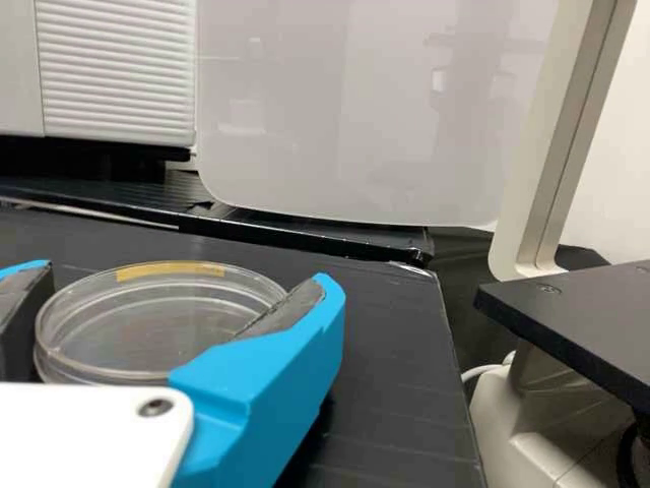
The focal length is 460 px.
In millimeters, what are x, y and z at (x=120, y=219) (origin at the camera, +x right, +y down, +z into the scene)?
(-161, -19, 362)

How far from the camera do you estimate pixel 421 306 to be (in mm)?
240

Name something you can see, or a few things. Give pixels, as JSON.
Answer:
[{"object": "petri dish", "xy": [164, 317]}]

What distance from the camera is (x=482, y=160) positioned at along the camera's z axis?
0.36 meters

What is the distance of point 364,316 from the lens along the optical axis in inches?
8.68

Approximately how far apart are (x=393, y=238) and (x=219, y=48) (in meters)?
0.19

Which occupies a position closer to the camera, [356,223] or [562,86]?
[562,86]

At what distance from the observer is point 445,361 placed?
7.52 inches

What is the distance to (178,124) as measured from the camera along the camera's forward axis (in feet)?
1.43

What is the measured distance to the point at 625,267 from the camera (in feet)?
0.94

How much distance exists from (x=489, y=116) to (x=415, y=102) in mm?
58

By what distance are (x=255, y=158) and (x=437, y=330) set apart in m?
0.20

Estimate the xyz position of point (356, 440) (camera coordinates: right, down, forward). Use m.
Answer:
(0.010, 0.060, 0.139)

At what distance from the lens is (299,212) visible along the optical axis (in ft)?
1.19

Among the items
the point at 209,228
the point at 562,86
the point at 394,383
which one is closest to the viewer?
the point at 394,383

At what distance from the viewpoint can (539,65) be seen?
33.4 cm

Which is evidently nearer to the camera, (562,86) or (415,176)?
(562,86)

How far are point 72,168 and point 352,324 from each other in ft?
1.20
